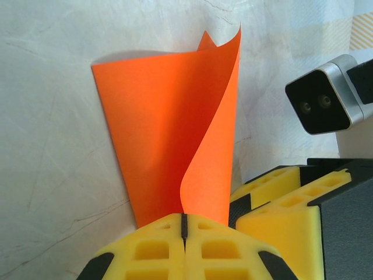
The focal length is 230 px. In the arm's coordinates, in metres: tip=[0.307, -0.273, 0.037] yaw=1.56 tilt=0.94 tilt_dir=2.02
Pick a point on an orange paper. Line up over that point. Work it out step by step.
Orange paper: pixel (169, 134)
Going straight down, the gripper lands at: (152, 215)
Gap right in the image ≈ 0.003 m
Gap up in the image ≈ 0.037 m
Image right, in the arm's axes = (cos(yaw), sin(yaw)) = (cos(1.56), sin(1.56)) = (0.011, 1.000)
Image up, in the arm's axes = (-sin(yaw), cos(yaw)) = (-1.000, 0.011)
Move = gap right × image right + gap up × image up = 0.003 × (0.011, 1.000) + 0.037 × (-1.000, 0.011) = (-0.037, 0.003) m
Target = tip + move = (0.307, -0.273) + (-0.037, 0.003) = (0.270, -0.270) m
Distance to move = √((-0.037)² + 0.003²) = 0.037 m
Already lined up (within 0.02 m)? 0.037 ≥ 0.02, so no
